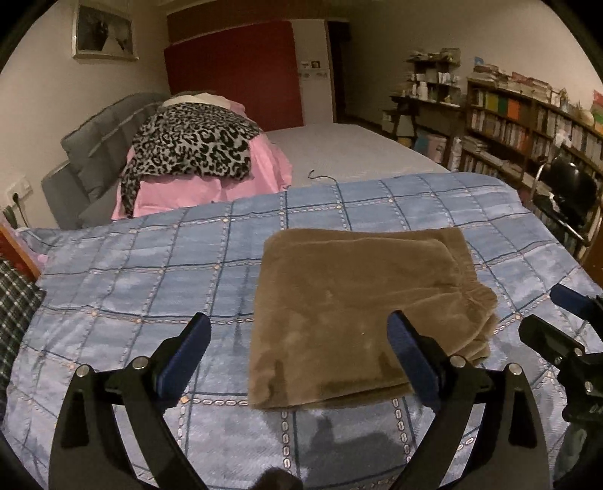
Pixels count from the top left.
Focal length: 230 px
lens-to-point at (268, 397) distance (inches): 8
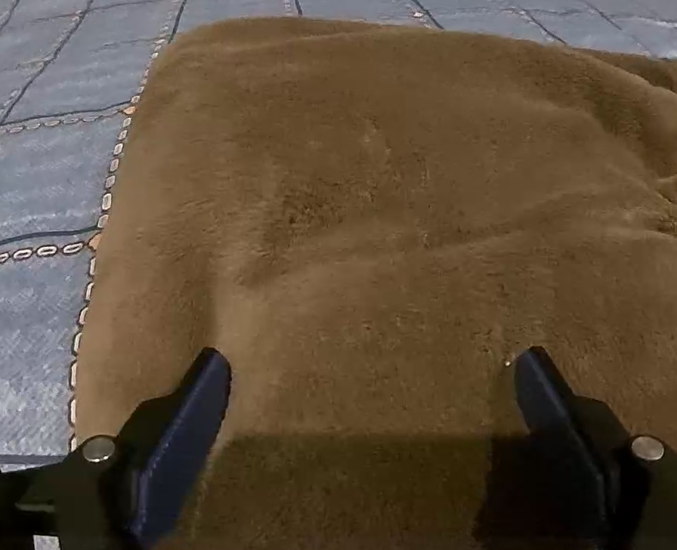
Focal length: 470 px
lens-to-point at (273, 427) distance (inches): 4
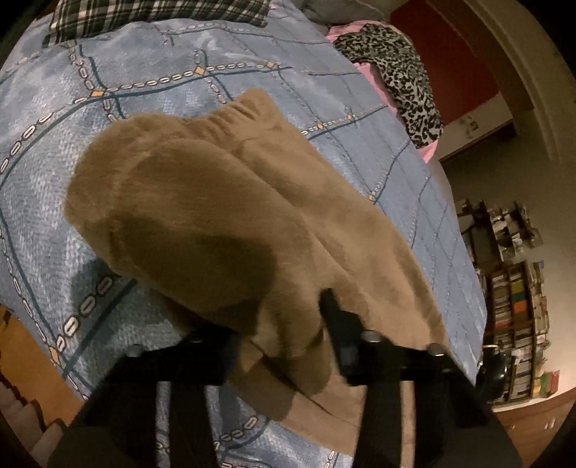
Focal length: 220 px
lens-to-point at (227, 96) distance (inches): 8
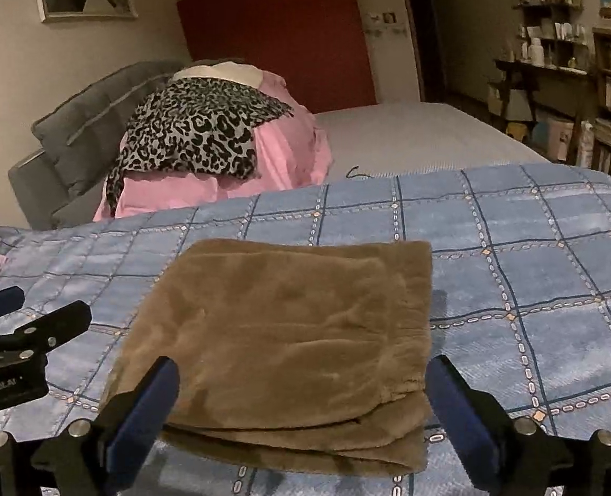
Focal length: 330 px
lens-to-point at (505, 330) distance (inches): 11
